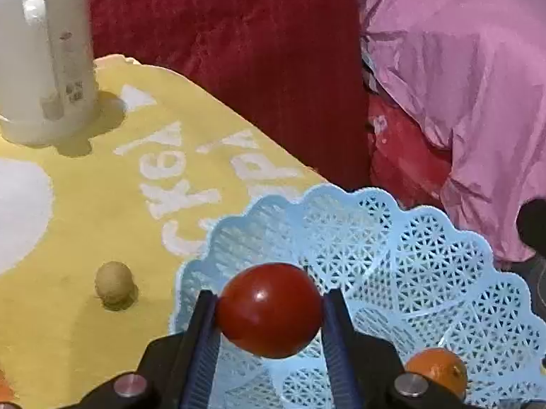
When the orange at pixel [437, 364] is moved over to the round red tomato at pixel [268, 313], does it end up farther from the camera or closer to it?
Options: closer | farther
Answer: closer
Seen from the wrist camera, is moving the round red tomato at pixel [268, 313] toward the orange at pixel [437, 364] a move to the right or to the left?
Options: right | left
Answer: right
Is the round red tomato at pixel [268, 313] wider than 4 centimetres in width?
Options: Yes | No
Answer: No
